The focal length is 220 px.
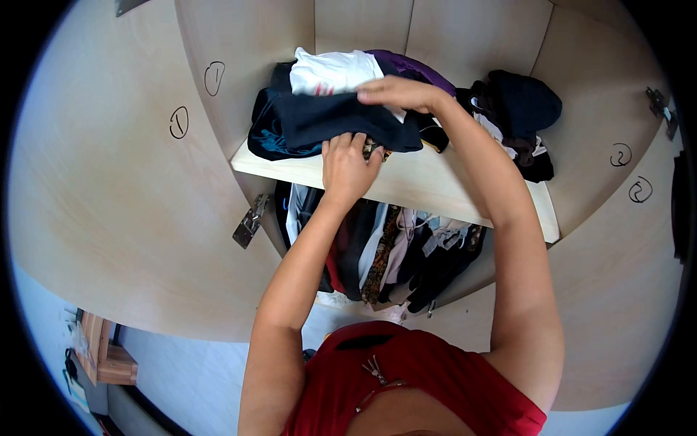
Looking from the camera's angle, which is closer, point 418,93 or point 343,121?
point 418,93

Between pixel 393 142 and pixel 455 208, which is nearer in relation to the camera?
pixel 455 208

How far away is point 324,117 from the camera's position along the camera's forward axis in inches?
14.58

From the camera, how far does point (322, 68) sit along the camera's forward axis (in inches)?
17.28

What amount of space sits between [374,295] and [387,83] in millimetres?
919

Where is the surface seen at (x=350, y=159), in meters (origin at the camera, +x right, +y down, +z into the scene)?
(0.002, -0.073, 0.347)

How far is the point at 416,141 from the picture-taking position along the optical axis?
42.6 centimetres

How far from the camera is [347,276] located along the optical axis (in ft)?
3.111

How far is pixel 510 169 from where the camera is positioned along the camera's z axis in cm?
25.0

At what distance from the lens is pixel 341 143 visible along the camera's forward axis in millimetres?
366

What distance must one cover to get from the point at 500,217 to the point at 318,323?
5.672 feet

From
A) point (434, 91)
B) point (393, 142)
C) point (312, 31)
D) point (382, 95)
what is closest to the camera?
point (434, 91)

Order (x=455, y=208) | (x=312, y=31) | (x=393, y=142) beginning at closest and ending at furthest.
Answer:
(x=455, y=208) → (x=393, y=142) → (x=312, y=31)

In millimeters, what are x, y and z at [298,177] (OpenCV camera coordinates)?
(-97, -54, 413)

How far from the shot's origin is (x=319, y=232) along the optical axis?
0.332 meters

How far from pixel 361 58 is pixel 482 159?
38.9cm

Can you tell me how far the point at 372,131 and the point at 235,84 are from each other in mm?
286

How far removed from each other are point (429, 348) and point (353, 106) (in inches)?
16.36

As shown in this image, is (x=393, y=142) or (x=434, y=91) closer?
(x=434, y=91)

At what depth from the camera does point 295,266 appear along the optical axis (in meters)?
0.314

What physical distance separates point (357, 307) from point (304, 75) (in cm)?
163.5

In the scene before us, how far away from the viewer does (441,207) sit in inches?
14.49

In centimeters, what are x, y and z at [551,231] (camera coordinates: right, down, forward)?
(45.8, 5.8, 34.6)
